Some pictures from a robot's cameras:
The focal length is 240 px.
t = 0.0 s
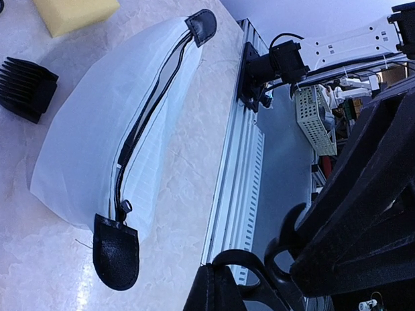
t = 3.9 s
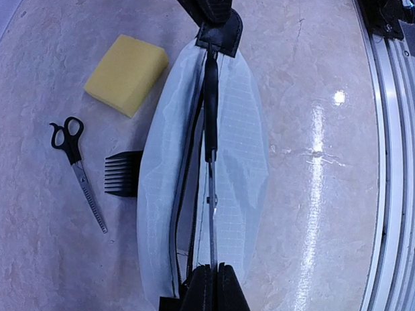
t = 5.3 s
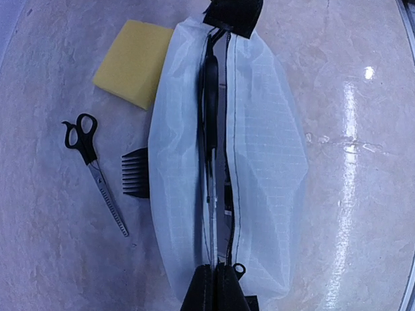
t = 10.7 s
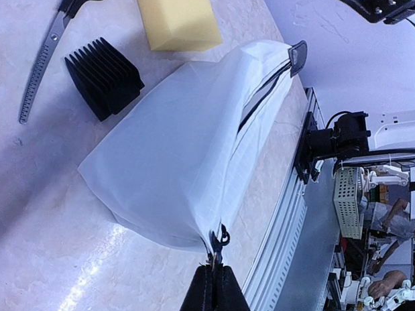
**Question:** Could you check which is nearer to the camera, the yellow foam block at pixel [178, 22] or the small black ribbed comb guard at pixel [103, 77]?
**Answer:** the small black ribbed comb guard

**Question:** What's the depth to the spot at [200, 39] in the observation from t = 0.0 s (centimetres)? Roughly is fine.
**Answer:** 21 cm

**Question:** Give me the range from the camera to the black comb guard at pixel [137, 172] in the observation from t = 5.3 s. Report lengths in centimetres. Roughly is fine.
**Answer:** 23 cm

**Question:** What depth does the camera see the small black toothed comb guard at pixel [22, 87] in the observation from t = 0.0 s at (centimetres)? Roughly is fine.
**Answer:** 16 cm

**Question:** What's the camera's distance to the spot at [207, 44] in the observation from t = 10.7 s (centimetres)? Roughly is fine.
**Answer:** 24 cm

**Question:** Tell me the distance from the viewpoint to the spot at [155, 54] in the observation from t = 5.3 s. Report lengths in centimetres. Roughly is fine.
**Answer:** 21 cm

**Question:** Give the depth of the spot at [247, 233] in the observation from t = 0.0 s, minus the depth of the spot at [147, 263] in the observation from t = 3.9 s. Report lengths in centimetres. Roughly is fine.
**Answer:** 26 cm

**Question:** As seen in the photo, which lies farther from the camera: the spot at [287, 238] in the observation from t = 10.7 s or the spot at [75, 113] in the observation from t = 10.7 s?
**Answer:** the spot at [287, 238] in the observation from t = 10.7 s

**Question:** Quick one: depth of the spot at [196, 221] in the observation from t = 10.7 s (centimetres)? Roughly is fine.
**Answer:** 10 cm

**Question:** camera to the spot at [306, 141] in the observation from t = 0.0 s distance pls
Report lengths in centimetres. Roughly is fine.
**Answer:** 81 cm

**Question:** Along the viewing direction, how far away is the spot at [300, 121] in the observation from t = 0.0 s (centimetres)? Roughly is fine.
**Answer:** 75 cm

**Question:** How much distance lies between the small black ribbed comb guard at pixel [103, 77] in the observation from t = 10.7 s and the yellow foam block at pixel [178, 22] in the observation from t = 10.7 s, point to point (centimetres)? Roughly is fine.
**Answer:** 9 cm

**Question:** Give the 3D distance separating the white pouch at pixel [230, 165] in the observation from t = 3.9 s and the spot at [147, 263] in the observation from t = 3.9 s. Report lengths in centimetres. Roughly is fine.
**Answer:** 9 cm

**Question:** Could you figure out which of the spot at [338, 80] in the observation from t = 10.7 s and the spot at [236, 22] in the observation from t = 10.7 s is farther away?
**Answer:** the spot at [338, 80] in the observation from t = 10.7 s

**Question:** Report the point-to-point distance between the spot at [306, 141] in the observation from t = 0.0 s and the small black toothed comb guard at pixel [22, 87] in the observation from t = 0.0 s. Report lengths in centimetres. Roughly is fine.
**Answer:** 83 cm

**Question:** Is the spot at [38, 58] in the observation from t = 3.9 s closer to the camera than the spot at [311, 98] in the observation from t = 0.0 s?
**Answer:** yes

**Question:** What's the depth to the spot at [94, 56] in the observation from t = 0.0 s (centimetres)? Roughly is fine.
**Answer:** 23 cm

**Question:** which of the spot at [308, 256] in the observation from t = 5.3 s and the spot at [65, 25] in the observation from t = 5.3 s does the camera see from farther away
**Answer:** the spot at [65, 25] in the observation from t = 5.3 s

